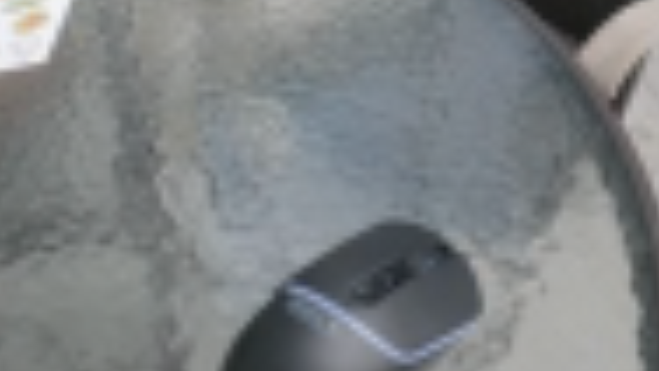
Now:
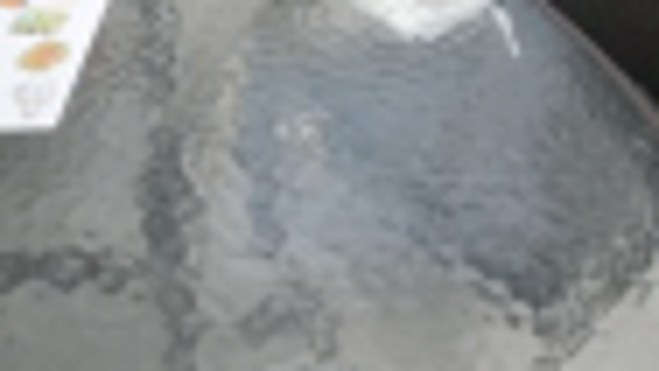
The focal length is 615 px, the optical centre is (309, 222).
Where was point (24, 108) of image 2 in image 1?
[20, 56]
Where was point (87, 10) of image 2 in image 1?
out of view
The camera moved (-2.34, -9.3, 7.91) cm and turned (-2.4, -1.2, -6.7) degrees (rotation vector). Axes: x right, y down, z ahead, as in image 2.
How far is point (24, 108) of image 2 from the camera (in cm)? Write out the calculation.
Same point in image 1: (20, 56)
Lens distortion: too large to triangulate
Estimated depth ≈ 30.6 cm
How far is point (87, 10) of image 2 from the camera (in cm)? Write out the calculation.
Same point in image 1: out of view, so can't triangulate
Estimated depth ≈ 36.3 cm
